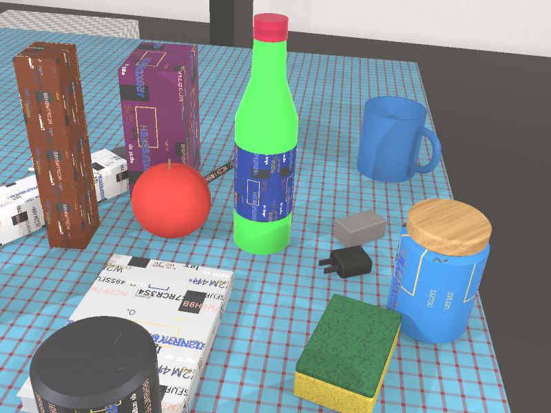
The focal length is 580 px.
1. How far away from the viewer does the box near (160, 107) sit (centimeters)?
61.2
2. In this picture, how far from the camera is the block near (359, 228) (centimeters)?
60.5
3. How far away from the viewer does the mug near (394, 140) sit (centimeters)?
70.6
